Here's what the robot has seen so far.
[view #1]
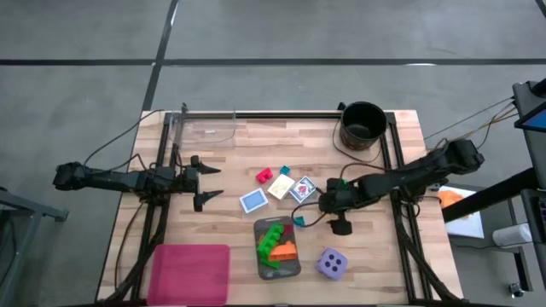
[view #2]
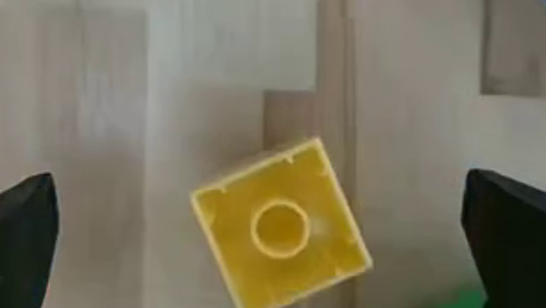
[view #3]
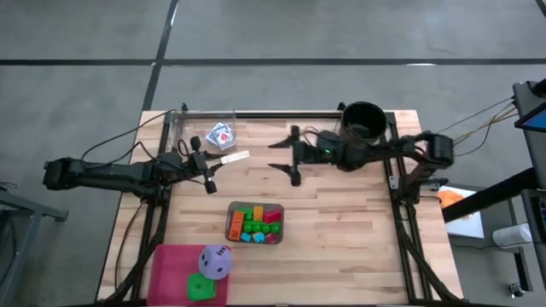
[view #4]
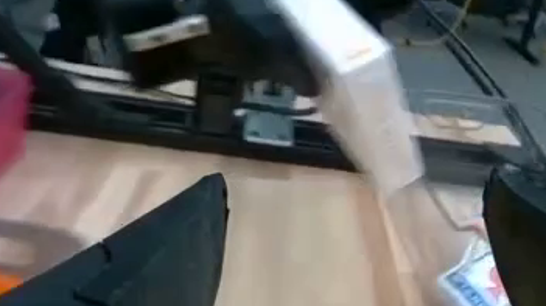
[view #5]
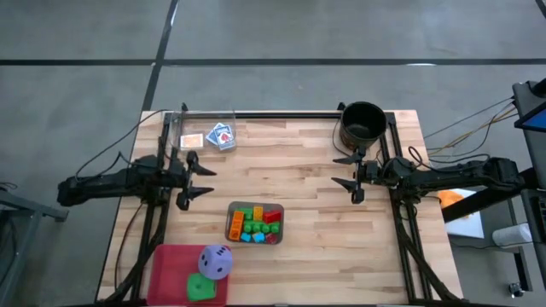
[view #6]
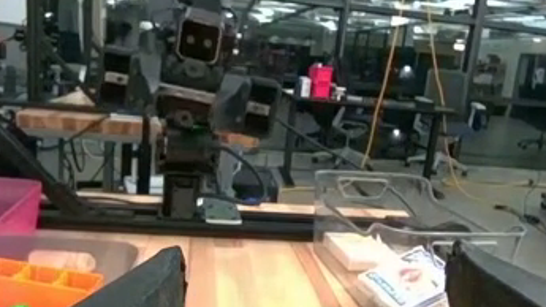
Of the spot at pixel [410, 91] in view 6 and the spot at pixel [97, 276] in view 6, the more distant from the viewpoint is the spot at pixel [410, 91] in view 6.
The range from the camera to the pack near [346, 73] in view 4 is 18 centimetres.
